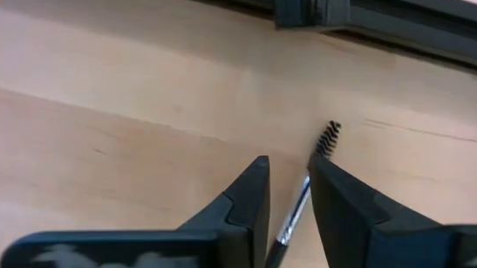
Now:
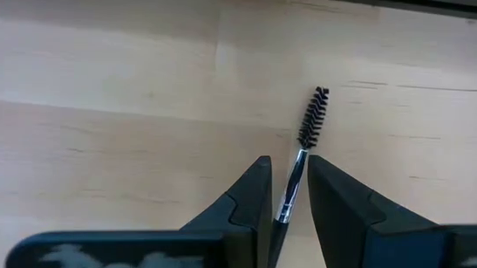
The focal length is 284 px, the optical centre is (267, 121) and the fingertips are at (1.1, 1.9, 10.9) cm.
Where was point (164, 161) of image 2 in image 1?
[177, 171]
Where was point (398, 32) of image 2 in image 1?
[409, 80]
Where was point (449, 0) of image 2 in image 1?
[457, 58]
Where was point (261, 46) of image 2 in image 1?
[283, 77]
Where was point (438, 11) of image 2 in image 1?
[446, 65]
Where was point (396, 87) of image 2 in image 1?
[401, 129]
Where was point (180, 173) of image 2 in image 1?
[191, 184]
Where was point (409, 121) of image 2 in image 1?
[410, 161]
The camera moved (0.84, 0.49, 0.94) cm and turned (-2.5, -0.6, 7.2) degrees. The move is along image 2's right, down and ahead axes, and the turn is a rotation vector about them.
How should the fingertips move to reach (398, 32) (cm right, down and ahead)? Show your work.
Match in image 1: (409, 80)
Lens distortion: small
Corrected for the turn = (409, 80) rotated by (2.5, 0.6, -7.2) degrees = (407, 49)
Shift in y = 49 - 32 = 17 px
Pixels from centre = 49 - 121 = -72 px
Depth = (focal length * move down - pixels from centre * move ahead) / shift = (284 * 0.49 - (-72) * 0.94) / 17 = (139.16 - (-67.68)) / 17 = 206.84 / 17 = 12.2 cm
Right of the camera = (x - centre x) * depth / focal length = (398 - 267) * 12.2 / 284 = 5.6 cm
Down from the camera = (y - centre y) * depth / focal length = (32 - 121) * 12.2 / 284 = -3.8 cm
Offset = (right, down, depth) - fingertips = (5.6, -3.8, 12.2) - (1.1, 1.9, 10.9) = (4.5, -5.7, 1.3) cm
Between the fingers? no
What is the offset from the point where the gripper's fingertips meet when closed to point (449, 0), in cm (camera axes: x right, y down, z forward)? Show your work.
Match in image 1: (457, 58)
Lens distortion: small
Corrected for the turn = (457, 58) rotated by (2.5, 0.6, -7.2) degrees = (453, 20)
Shift in y = 20 - 0 = 20 px
Pixels from centre = 20 - 121 = -101 px
Depth = (focal length * move down - pixels from centre * move ahead) / shift = (284 * 0.49 - (-101) * 0.94) / 20 = (139.16 - (-94.94)) / 20 = 234.1 / 20 = 11.7 cm
Right of the camera = (x - centre x) * depth / focal length = (449 - 267) * 11.7 / 284 = 7.5 cm
Down from the camera = (y - centre y) * depth / focal length = (0 - 121) * 11.7 / 284 = -5.0 cm
Offset = (right, down, depth) - fingertips = (7.5, -5.0, 11.7) - (1.1, 1.9, 10.9) = (6.4, -6.9, 0.8) cm
Between the fingers? no
